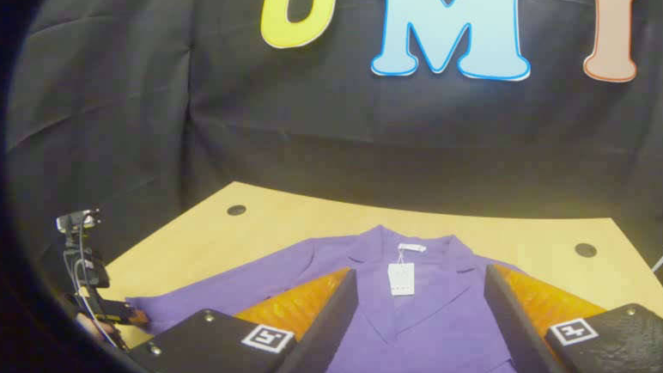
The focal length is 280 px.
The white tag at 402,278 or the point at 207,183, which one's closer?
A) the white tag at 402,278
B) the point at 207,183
A
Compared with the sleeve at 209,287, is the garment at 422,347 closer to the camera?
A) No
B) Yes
B
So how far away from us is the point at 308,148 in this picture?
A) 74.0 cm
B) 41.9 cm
A
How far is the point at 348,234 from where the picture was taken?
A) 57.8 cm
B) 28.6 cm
A
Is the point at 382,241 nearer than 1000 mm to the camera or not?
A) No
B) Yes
B
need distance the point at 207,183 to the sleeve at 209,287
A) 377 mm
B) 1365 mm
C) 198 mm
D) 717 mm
D
